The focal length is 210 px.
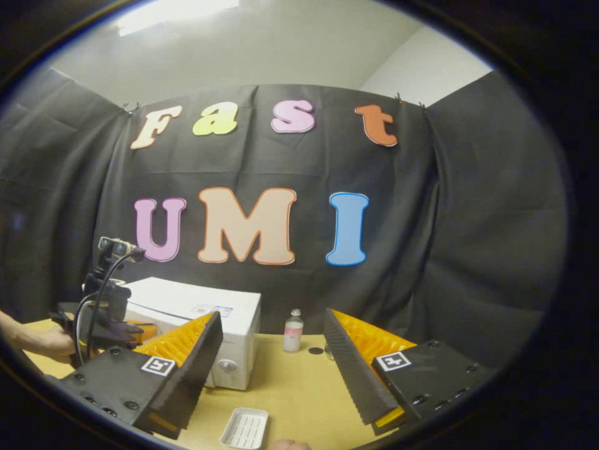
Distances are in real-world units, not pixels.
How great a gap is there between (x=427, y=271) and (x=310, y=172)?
72.0cm

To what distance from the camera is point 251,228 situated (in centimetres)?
73.8

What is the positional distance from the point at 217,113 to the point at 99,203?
87.2 cm

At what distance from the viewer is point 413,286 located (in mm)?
779

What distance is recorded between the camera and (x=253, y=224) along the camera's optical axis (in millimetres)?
740

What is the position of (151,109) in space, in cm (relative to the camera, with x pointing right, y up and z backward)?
(-87.4, 84.1, -79.0)

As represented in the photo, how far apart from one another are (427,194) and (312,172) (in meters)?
0.543

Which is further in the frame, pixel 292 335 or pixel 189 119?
pixel 189 119

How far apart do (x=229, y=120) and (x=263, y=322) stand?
103.3cm

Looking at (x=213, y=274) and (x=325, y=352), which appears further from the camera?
(x=213, y=274)

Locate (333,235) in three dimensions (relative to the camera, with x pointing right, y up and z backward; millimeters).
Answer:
(132, -47, -764)

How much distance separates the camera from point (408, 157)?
2.584 ft

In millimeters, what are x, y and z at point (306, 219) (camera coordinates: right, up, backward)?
(28, 25, -759)

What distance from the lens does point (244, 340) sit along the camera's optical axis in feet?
1.062

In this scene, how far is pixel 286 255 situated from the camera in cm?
74.1

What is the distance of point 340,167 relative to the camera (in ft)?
2.575

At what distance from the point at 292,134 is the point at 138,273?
3.308ft

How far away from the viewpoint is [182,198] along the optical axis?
0.727 metres

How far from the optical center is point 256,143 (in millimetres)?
787

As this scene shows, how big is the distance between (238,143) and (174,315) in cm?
76.9

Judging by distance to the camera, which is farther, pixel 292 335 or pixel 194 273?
pixel 194 273
